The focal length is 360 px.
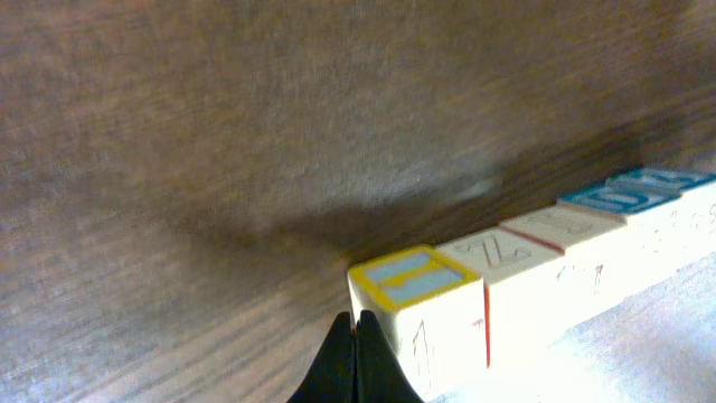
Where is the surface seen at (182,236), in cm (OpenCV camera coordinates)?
(-4.7, 0.9, 9.6)

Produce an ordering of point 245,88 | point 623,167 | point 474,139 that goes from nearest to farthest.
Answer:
point 245,88, point 474,139, point 623,167

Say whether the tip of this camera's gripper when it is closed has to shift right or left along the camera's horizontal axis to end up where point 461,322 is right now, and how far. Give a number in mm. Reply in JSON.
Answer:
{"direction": "right", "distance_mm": 28}

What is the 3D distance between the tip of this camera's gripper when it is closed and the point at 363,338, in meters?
0.019

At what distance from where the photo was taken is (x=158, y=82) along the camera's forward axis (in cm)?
8.7

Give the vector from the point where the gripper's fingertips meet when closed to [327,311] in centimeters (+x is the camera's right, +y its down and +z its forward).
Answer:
(-1.0, 0.1, 2.2)

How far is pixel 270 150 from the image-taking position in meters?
0.100

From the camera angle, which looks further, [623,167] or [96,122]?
[623,167]

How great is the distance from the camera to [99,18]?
80mm

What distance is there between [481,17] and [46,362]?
157 mm

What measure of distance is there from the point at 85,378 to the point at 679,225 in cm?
19.5

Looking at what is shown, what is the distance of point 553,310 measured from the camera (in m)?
0.111

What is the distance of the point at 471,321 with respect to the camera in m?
0.099

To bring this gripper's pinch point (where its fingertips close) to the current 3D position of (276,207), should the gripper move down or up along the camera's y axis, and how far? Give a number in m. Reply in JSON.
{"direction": "up", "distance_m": 0.032}

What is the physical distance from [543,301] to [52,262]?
0.131m

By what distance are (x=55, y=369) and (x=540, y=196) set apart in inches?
6.46

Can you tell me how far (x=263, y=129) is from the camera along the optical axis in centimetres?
9.9

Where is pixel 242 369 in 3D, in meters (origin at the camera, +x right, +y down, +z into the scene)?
(-0.036, 0.051, 0.110)

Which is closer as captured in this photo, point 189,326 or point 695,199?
point 189,326

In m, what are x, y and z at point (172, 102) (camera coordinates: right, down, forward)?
(-0.046, -0.025, 0.089)

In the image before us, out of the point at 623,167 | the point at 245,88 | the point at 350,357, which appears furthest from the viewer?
the point at 623,167

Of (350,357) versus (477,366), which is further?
(477,366)

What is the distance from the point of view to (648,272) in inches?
5.03

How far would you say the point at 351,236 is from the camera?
115 mm

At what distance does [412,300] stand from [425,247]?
1.19 inches

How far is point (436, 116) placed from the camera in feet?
0.390

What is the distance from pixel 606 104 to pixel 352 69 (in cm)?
11.3
